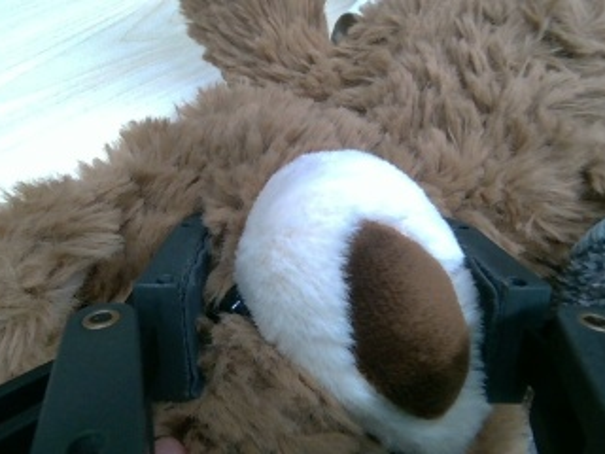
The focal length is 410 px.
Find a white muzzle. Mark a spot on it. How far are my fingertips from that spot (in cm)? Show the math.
Where the fingertips would meet: pixel (320, 254), depth ≈ 11.4 cm
White muzzle: pixel (311, 256), depth ≈ 8.3 cm
Forward = object depth − fingertip depth = 8.3 − 11.4 = -3.1 cm
Right of the fingertips ≈ -0.4 cm
Down from the fingertips ≈ -0.2 cm
Total distance = √(forward² + right² + down²) = √((-3.1)² + (-0.4)² + (-0.2)²) = 3.1 cm
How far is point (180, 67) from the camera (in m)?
0.203
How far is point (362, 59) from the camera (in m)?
0.170
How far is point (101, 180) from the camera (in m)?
0.113
